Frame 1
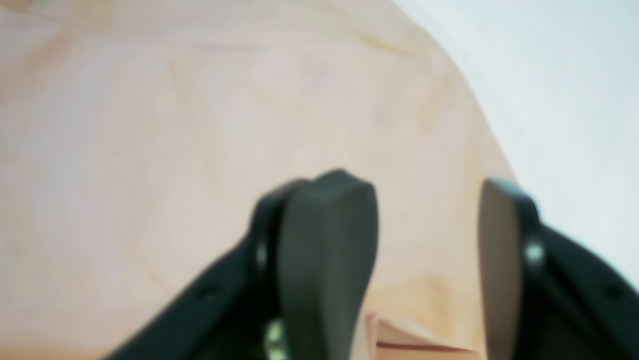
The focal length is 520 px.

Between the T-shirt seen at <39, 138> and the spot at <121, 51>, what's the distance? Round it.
2 inches.

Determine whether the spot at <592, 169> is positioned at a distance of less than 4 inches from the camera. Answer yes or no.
No.

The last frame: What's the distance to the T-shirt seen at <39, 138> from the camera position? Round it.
10 inches.

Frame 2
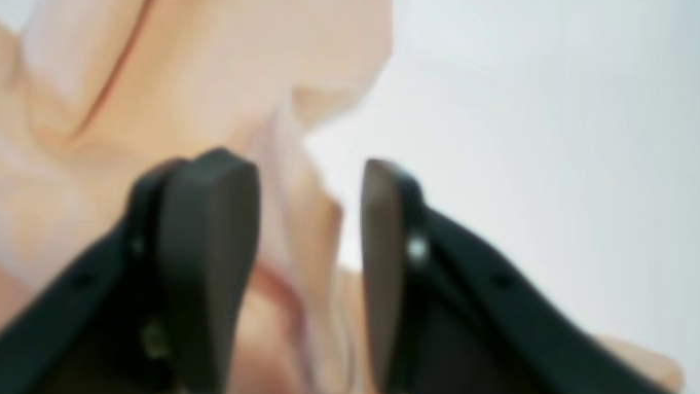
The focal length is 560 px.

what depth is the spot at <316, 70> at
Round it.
9 inches.

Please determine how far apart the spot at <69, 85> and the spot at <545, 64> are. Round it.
8 inches.

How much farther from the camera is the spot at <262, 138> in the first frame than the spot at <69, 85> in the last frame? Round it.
2 inches.

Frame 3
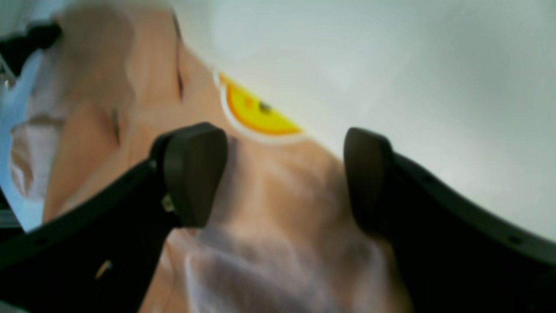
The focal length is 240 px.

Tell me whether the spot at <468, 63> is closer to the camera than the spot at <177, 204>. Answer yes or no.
No.

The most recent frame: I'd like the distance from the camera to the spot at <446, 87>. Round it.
5 inches.

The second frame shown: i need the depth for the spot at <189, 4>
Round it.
9 inches.

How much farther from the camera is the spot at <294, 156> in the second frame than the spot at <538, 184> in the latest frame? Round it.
5 inches.

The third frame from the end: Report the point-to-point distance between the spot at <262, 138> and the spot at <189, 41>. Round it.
2 inches.

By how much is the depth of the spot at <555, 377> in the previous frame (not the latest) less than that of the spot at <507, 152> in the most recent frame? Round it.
2 inches.

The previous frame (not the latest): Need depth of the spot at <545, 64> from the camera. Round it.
10 inches.

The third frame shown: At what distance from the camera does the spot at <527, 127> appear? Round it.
4 inches.

